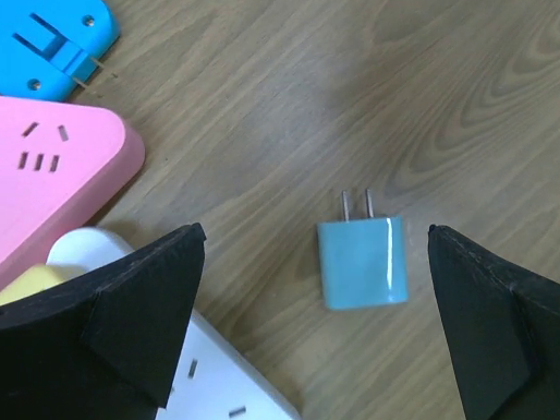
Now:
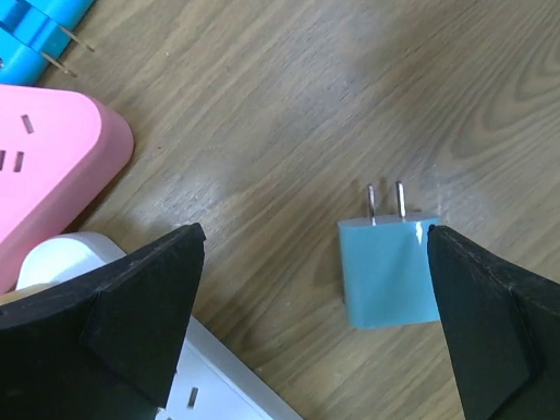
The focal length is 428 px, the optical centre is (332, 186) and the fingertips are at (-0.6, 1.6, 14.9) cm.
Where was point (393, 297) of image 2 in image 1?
[364, 282]
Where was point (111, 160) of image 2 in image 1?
[128, 167]
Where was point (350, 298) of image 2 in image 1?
[327, 285]
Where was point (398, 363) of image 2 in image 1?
[368, 347]
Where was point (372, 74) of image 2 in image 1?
[345, 103]
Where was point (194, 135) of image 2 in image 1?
[196, 149]
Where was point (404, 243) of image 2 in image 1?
[373, 237]
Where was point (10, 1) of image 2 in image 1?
[50, 35]
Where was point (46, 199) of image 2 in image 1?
[74, 196]
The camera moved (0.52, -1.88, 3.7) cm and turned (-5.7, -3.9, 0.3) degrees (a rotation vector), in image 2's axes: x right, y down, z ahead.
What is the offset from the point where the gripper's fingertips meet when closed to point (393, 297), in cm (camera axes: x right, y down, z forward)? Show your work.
Match in image 1: (364, 282)
Lens distortion: small
With the camera's turn undone = (364, 282) rotated by (5.7, 3.9, -0.3) degrees = (393, 238)
Shift in y = 238 - 297 = -59 px
Pixels from centre = 238 - 186 = 52 px
Depth = (focal length * move down - pixels from centre * move ahead) / shift = (428 * (-1.88) - 52 * 3.7) / (-59) = (-804.64 - 192.4) / (-59) = -997.04 / (-59) = 16.9 cm
Right of the camera = (x - centre x) * depth / focal length = (393 - 332) * 16.9 / 428 = 2.4 cm
Down from the camera = (y - centre y) * depth / focal length = (297 - 186) * 16.9 / 428 = 4.4 cm
Offset = (right, down, depth) - fingertips = (2.4, 4.4, 16.9) - (-0.6, 1.6, 14.9) = (3.0, 2.8, 2.0) cm
Between the fingers? no
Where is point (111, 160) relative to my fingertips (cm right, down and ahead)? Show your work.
Match in image 1: (128, 167)
Lens distortion: small
With the camera's turn undone = (128, 167) rotated by (5.7, 3.9, -0.3) degrees = (161, 126)
Shift in x = 161 - 111 = 50 px
Pixels from centre = 161 - 332 = -171 px
Depth = (focal length * move right - pixels from centre * move ahead) / shift = (428 * 0.52 - (-171) * 3.7) / 50 = (222.56 - (-632.7)) / 50 = 855.26 / 50 = 17.1 cm
Right of the camera = (x - centre x) * depth / focal length = (111 - 332) * 17.1 / 428 = -8.8 cm
Down from the camera = (y - centre y) * depth / focal length = (160 - 186) * 17.1 / 428 = -1.0 cm
Offset = (right, down, depth) - fingertips = (-8.8, -1.0, 17.1) - (-0.6, 1.6, 14.9) = (-8.2, -2.6, 2.2) cm
Between the fingers? no
